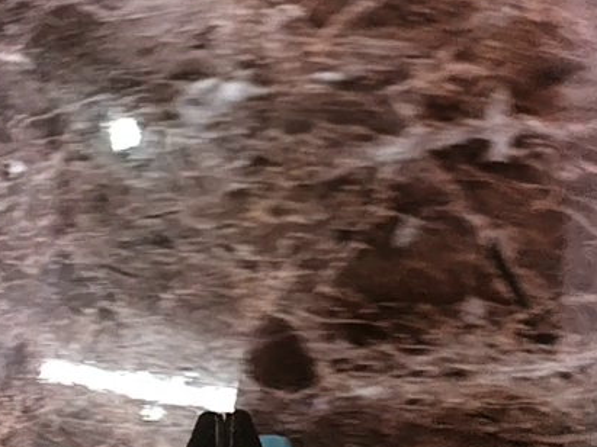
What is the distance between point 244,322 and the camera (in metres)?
0.102

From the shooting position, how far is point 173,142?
3.94 inches

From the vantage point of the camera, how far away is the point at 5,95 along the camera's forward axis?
4.25 inches

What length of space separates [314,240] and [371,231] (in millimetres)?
11

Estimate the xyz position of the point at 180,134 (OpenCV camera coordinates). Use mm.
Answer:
(-24, -18, 99)

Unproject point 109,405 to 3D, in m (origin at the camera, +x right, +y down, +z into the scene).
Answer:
(-0.046, 0.047, 0.114)

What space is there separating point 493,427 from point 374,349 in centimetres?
3.2

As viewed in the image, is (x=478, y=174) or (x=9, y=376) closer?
(x=478, y=174)

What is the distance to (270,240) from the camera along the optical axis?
99mm

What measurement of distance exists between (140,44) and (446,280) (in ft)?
0.261

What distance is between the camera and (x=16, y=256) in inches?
4.47

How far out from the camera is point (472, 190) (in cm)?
8.9

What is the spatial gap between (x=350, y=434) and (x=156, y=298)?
52 millimetres

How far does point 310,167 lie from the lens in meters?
0.095

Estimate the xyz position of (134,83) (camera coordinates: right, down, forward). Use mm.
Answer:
(-35, -30, 100)

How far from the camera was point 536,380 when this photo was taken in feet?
0.299

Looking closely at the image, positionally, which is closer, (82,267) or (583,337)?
(583,337)

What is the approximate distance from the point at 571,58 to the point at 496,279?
0.044 m

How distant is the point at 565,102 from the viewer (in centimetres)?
8.3
